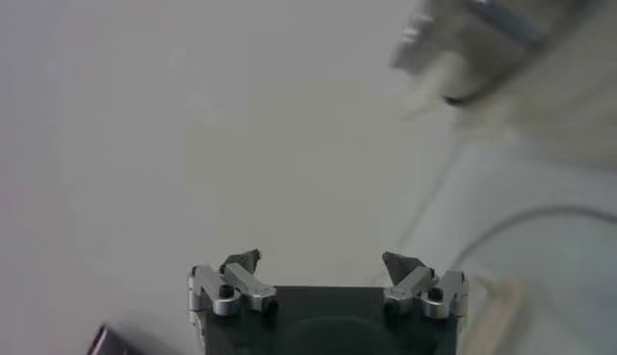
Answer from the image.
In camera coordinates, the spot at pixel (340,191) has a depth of 24.4 inches.
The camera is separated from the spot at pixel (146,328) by 26.1 inches.
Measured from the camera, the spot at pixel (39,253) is 25.5 inches away.
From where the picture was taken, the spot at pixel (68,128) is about 23.7 inches away.
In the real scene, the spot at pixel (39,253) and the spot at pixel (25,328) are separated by 6.8 inches, point to point.
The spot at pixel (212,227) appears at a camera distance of 25.0 inches.
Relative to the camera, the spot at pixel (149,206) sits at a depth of 24.9 inches.
